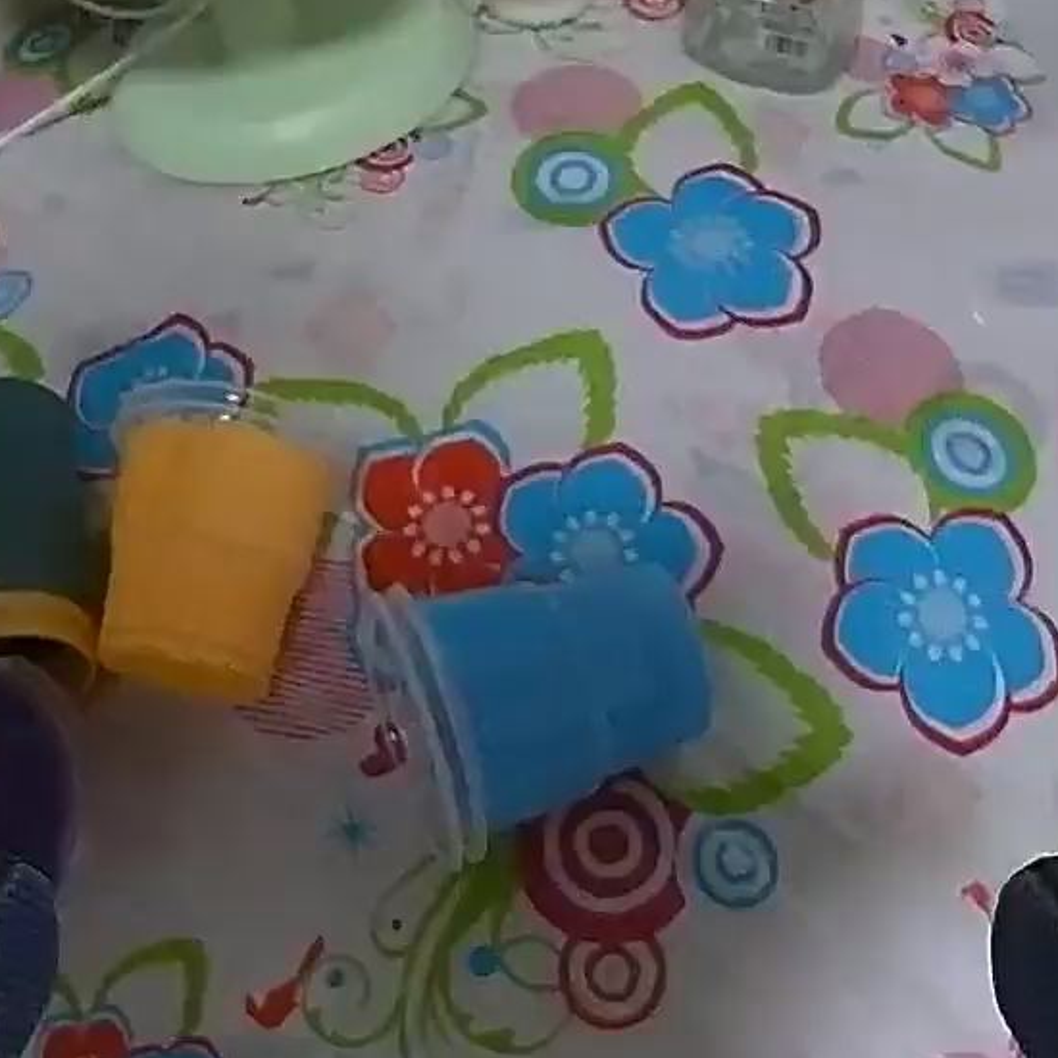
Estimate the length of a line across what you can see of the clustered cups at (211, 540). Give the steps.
True span: about 6.2 cm
Endpoints: (112, 522), (314, 560)
Apparent span = sqrt((314 - 112)^2 + (560 - 522)^2) = 206 px
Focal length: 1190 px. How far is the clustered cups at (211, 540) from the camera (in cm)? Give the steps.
Depth = focal length * true span / apparent span = 1190 * 6.2 / 206 = 35.8 cm
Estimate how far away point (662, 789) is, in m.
0.339
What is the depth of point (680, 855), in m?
0.329
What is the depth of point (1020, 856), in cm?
31.9
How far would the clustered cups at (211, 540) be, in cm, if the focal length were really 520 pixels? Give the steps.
Depth = focal length * true span / apparent span = 520 * 6.2 / 206 = 15.7 cm
